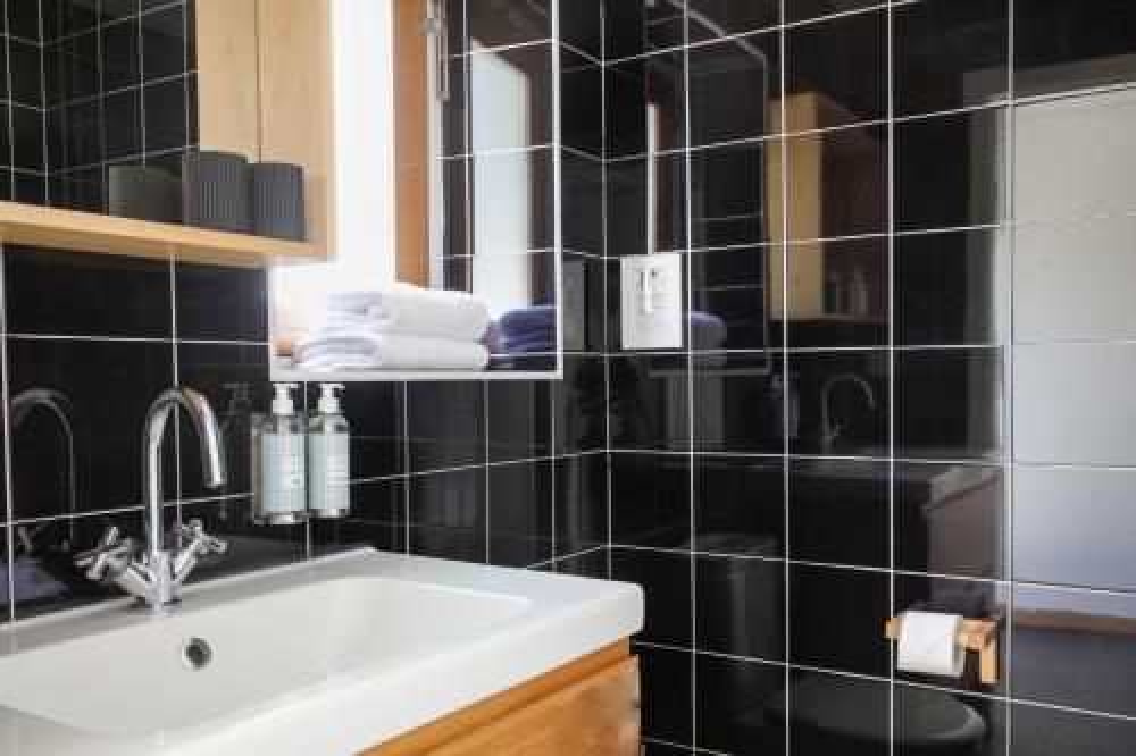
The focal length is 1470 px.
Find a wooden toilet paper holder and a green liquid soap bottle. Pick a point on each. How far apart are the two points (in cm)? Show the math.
Wooden toilet paper holder: at (966, 639), depth ≈ 222.7 cm
Green liquid soap bottle: at (328, 457), depth ≈ 196.9 cm
Difference in the image plane ≈ 97.2 cm
Depth difference = 222.7 - 196.9 = 25.8 cm
Distance = √(difference in the image plane² + depth difference²) = √(97.2² + 25.8²) = 100.6 cm
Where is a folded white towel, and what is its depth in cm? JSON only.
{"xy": [387, 353], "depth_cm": 209.4}
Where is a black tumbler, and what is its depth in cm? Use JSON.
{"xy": [216, 191], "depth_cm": 180.3}
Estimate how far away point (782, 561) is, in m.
2.497
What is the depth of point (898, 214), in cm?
236.2
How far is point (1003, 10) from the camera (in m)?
2.280
